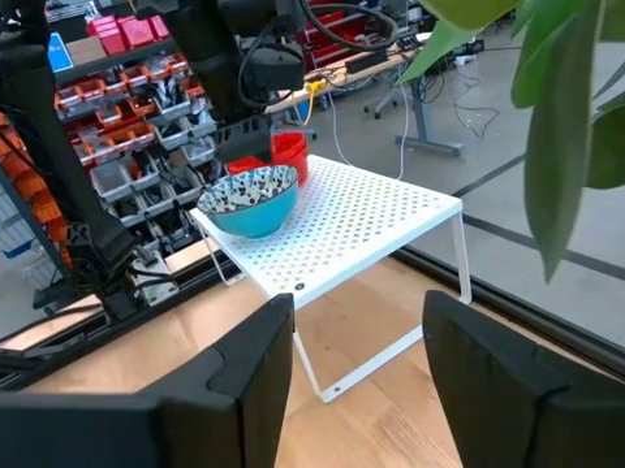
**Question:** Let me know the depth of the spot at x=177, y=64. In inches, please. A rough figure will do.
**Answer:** That's 83 in.

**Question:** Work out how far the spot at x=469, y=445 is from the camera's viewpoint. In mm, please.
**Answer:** Its depth is about 80 mm.

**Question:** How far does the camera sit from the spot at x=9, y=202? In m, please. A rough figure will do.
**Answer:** The camera is 2.37 m from the spot at x=9, y=202.

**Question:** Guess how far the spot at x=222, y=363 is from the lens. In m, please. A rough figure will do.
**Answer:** Close to 0.07 m.

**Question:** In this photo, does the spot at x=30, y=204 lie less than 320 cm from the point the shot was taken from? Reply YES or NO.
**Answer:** YES

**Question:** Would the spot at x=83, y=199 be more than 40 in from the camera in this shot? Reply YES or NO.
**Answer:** NO

